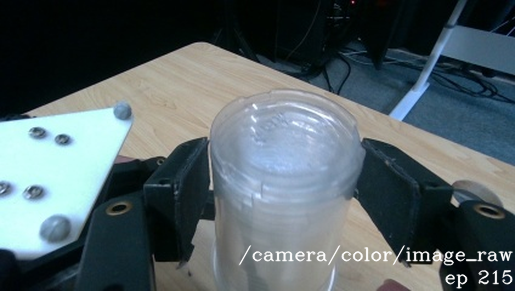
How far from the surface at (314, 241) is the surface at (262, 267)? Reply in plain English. About 2.0 cm, straight-line.
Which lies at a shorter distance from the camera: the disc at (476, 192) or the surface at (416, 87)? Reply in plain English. Looks like the disc at (476, 192).
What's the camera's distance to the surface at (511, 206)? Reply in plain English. Estimated at 28.7 cm.
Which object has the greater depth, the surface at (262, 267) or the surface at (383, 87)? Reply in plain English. The surface at (383, 87) lies farther out.
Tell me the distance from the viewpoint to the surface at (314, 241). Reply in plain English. Depth: 9.4 cm.
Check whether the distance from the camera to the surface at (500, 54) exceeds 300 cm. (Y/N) N.
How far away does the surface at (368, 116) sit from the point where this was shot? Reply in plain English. 39.8 cm, roughly.
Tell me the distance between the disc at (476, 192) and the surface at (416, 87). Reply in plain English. About 138.7 cm, straight-line.
